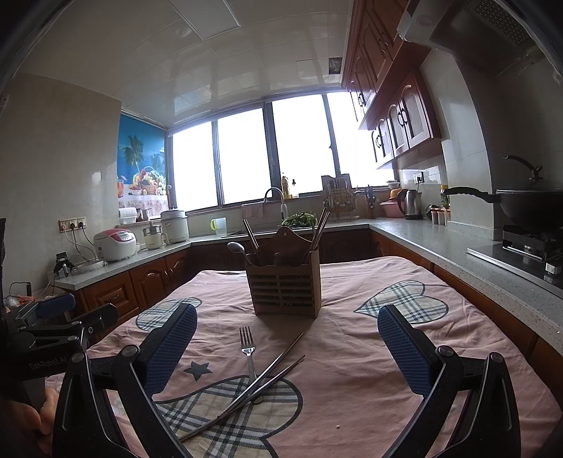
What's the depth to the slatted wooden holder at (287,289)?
Roughly 43.7 cm.

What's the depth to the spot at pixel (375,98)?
Roughly 117.5 cm.

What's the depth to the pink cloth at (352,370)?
Roughly 24.7 cm.

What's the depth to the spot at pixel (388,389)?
Roughly 19.6 cm.

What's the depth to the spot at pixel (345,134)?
Roughly 210.1 cm.

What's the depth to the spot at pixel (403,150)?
Roughly 119.5 cm.

